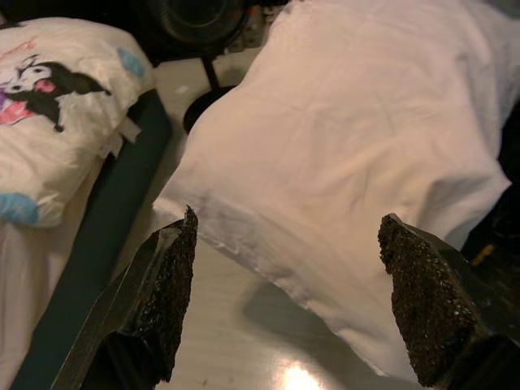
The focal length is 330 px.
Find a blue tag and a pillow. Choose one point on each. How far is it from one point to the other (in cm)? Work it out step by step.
Blue tag: at (19, 209), depth ≈ 55.9 cm
Pillow: at (73, 73), depth ≈ 71.7 cm
Gap in the image plane ≈ 28.6 cm
Depth gap = 71.7 - 55.9 = 15.8 cm
Distance = sqrt(gap in the image plane^2 + depth gap^2) = sqrt(28.6^2 + 15.8^2) = 32.7 cm
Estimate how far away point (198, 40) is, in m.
0.891
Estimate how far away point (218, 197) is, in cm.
35.1
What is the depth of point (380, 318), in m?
0.281
